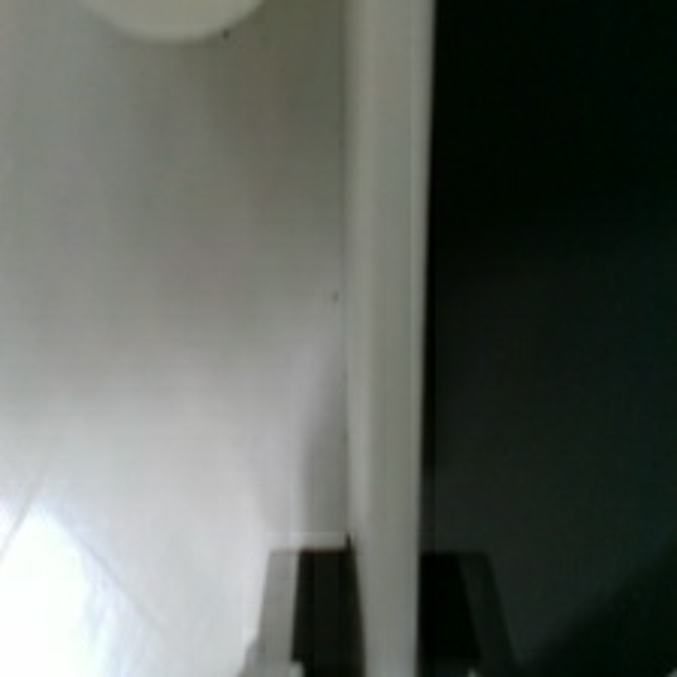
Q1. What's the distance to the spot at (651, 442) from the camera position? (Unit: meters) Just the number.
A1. 0.122

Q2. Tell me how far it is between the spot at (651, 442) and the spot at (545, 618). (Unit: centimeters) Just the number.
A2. 3.8

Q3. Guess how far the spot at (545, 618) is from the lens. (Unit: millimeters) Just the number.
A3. 133

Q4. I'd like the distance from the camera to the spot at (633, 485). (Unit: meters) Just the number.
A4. 0.125

